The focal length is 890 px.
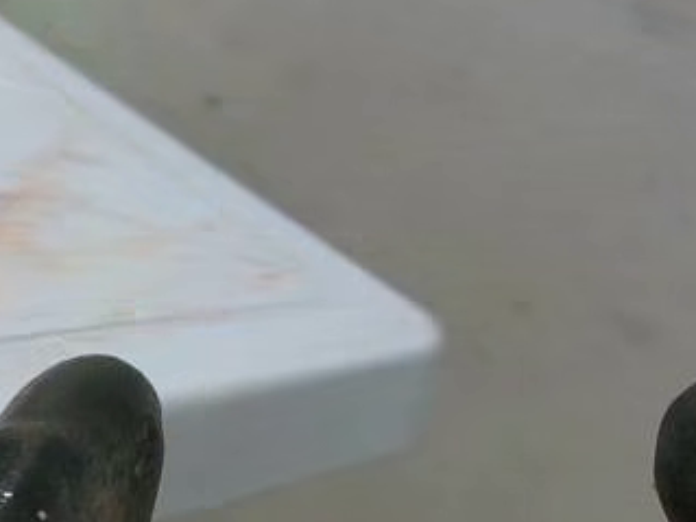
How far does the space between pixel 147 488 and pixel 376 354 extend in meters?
0.174

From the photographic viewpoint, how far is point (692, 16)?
17.62 inches

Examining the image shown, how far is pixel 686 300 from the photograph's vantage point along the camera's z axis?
459 millimetres

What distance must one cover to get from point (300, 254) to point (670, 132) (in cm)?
23.7

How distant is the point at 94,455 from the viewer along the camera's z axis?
79 millimetres

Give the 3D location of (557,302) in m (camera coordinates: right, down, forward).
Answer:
(0.122, 0.025, 0.516)

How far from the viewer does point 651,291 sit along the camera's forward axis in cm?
47.3

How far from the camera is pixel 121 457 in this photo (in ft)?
0.287

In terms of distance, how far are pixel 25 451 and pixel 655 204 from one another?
440 mm

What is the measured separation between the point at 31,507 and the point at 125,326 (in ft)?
0.579

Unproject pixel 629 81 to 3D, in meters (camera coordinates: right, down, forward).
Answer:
(0.148, -0.093, 0.474)

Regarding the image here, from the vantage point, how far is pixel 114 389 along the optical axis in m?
0.096

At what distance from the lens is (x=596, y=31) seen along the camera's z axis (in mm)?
486

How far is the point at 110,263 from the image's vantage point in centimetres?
27.3

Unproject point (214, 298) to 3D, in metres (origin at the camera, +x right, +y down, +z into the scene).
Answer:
(-0.040, 0.012, 0.272)

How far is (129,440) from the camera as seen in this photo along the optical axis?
92 mm
